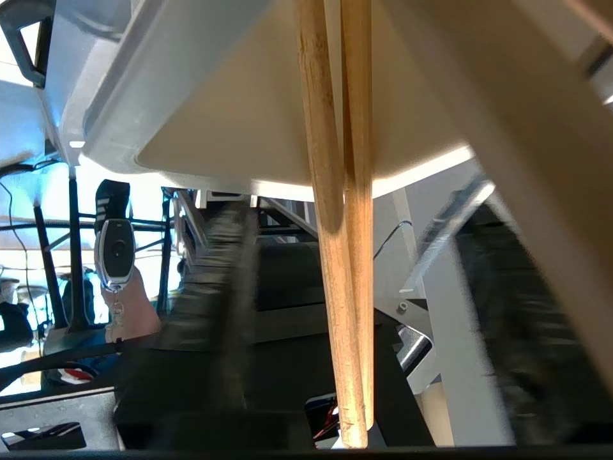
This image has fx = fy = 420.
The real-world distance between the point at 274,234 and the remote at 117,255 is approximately 26.4 centimetres.
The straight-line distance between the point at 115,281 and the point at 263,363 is 14.6 centimetres.
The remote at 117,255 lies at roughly 35.7 centimetres from the camera.
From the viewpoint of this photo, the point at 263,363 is 36.8 centimetres away.
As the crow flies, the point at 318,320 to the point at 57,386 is 22.7 centimetres.
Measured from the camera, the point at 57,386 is 31.5 centimetres away.
